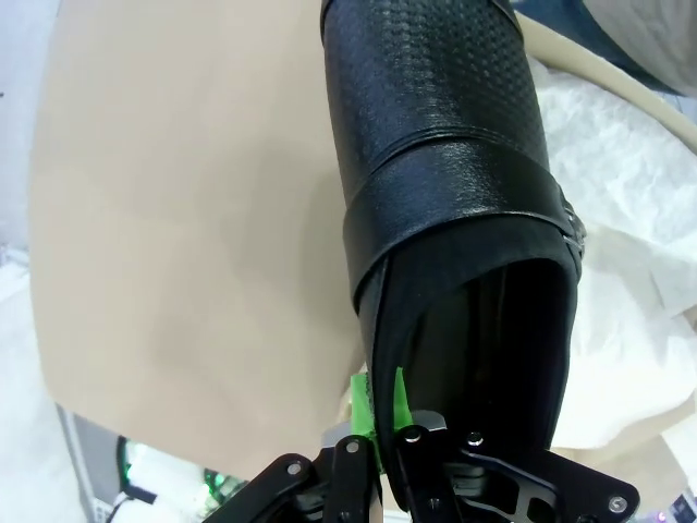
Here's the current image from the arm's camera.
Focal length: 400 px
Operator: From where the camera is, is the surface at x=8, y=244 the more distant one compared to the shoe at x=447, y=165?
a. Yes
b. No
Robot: a. Yes
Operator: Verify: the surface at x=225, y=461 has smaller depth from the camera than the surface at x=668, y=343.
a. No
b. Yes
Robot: a. No
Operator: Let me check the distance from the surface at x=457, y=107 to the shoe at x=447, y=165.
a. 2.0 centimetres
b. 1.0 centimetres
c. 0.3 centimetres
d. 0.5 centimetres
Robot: a. 2.0 centimetres
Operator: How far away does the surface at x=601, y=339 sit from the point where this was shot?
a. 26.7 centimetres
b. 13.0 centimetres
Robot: a. 26.7 centimetres
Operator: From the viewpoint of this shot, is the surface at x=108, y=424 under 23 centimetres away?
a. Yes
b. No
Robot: b. No
